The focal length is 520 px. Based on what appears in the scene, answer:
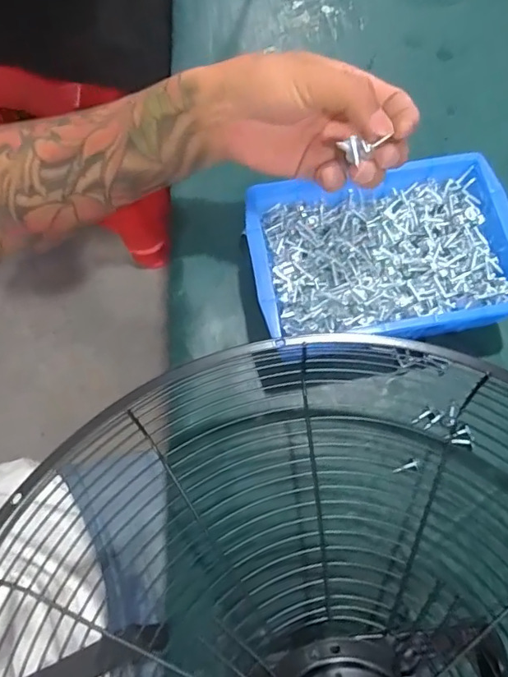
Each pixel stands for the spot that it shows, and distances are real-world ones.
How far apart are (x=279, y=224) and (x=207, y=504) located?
0.22 m

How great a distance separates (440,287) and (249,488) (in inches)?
8.25

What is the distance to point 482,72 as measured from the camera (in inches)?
19.60

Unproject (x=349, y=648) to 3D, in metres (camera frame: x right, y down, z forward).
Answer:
(0.055, 0.177, 0.308)

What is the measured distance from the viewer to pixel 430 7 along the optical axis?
0.53m

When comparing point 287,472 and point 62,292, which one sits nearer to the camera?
point 287,472

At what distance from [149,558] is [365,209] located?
35.6 centimetres

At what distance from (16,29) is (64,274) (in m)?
0.55

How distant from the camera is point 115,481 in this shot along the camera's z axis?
471mm

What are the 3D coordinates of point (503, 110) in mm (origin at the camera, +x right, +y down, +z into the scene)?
(245, -224, 483)

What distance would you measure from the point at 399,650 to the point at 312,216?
299mm

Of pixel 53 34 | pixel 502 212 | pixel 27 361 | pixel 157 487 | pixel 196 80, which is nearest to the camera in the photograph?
pixel 196 80

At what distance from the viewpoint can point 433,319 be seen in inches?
14.11

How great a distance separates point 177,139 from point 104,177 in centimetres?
5.7

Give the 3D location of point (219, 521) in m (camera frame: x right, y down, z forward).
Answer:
(-0.024, 0.129, 0.380)

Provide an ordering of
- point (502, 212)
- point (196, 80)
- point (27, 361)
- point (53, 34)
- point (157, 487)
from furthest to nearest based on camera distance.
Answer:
point (27, 361)
point (53, 34)
point (157, 487)
point (502, 212)
point (196, 80)

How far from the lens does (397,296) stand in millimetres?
399

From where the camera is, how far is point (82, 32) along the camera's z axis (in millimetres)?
840

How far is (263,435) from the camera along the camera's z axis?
39.7 centimetres

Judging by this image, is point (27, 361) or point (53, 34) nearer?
point (53, 34)

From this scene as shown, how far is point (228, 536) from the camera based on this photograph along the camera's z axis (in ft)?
1.24

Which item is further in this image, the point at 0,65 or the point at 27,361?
the point at 27,361

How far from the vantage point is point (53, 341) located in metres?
1.21
